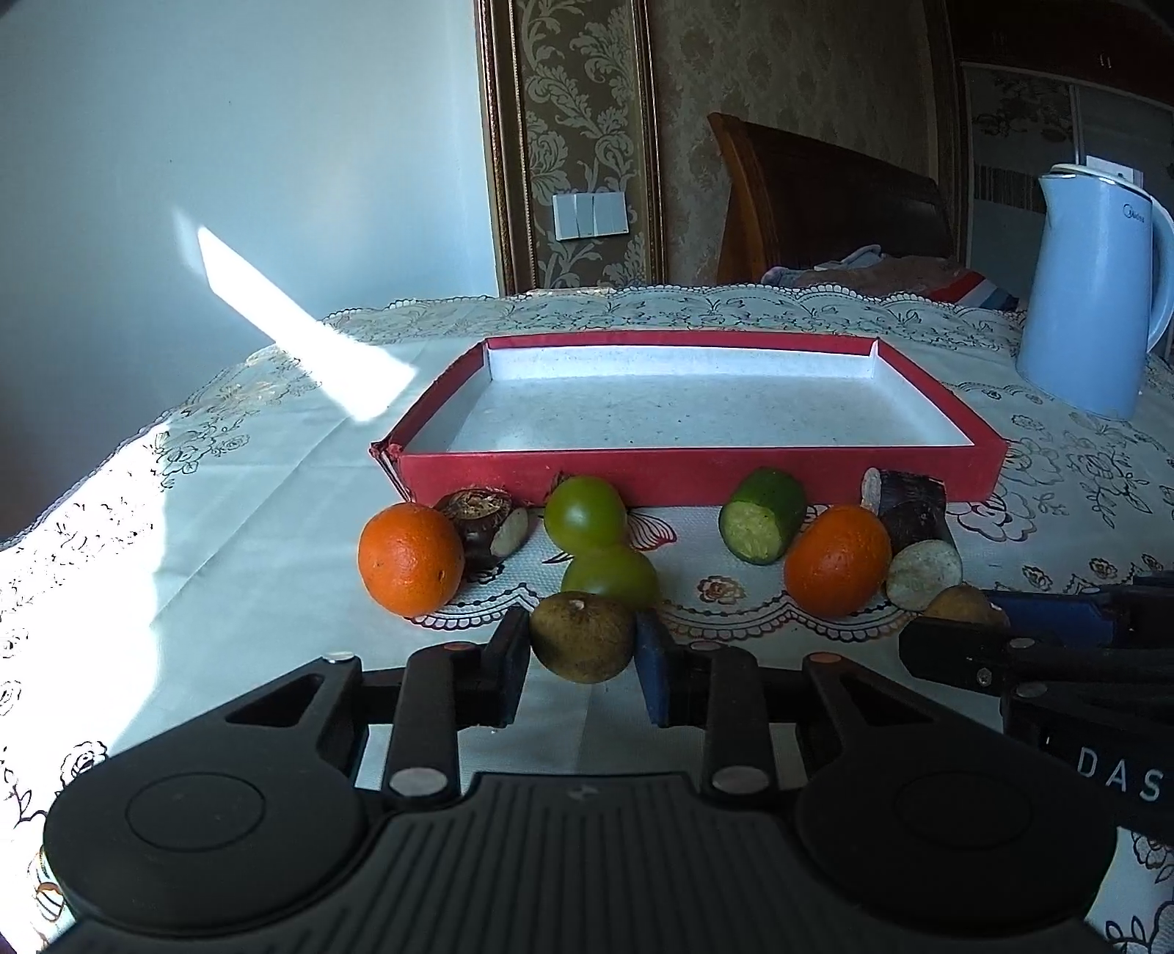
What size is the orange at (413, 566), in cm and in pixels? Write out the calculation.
Physical size ≈ 4.3 cm
Edges: (390, 506), (432, 612)
Size in the image = sqrt((432 - 390)^2 + (612 - 506)^2) = 114 px
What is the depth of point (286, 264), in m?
0.75
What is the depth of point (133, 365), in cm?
65.1
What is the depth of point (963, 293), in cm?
134.8
